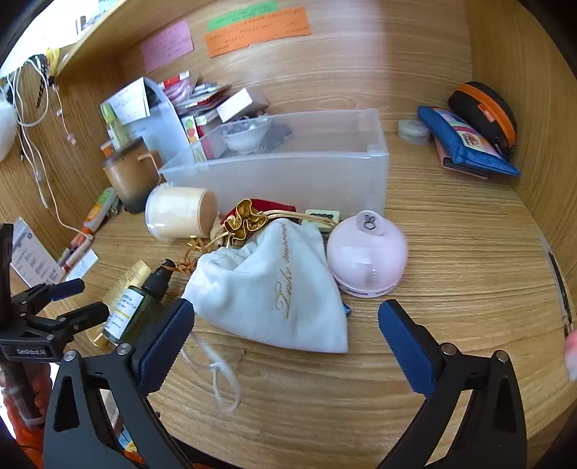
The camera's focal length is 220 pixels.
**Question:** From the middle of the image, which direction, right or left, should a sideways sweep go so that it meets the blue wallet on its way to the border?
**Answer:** Right.

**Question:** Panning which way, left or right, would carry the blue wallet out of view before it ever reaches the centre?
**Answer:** Left.

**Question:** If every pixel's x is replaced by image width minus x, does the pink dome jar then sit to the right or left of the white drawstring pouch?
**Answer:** Left.

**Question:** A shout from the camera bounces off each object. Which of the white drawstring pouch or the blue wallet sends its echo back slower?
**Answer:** The blue wallet.

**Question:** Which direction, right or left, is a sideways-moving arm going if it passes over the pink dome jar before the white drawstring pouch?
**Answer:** Left.

